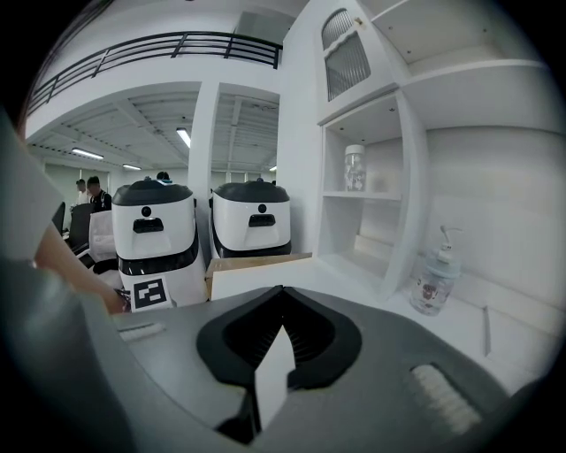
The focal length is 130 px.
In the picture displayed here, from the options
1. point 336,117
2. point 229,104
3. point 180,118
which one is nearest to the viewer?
point 336,117

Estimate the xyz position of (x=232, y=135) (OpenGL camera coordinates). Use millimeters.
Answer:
(-1171, 1983, -2612)

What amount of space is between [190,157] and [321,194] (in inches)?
54.34

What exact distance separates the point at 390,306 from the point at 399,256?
0.125 meters

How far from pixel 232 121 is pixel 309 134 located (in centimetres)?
205.4

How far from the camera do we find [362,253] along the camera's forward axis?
1.701ft

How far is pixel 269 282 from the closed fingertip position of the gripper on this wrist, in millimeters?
265

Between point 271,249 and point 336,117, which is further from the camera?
point 271,249

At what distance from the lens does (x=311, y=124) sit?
81.0 centimetres

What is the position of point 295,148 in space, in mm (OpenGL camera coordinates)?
(102, 636, -1045)

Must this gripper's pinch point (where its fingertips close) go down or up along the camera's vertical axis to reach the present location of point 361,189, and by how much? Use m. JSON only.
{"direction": "up", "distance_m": 0.153}

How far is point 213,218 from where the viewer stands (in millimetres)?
836

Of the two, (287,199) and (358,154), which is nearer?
(358,154)

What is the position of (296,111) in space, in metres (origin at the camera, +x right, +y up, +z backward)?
(0.114, 0.980, -0.976)

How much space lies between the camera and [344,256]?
50.1 centimetres

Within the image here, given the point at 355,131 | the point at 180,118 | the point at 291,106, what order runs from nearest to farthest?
the point at 355,131
the point at 291,106
the point at 180,118

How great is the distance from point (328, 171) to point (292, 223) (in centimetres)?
78.0

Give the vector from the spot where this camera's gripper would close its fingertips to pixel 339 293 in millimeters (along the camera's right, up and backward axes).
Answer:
(147, -124, -194)

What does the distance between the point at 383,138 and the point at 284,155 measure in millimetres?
1033

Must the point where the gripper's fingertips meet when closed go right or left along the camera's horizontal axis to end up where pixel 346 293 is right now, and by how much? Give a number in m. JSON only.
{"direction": "right", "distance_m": 0.165}

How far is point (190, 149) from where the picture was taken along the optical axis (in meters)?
1.094

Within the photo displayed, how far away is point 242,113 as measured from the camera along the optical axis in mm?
1965

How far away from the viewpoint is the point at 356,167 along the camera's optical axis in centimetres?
34.8

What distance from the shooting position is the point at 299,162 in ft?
3.340

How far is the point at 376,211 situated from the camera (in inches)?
19.10

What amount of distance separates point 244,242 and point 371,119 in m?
0.789

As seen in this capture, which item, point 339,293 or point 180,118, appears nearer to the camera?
point 339,293
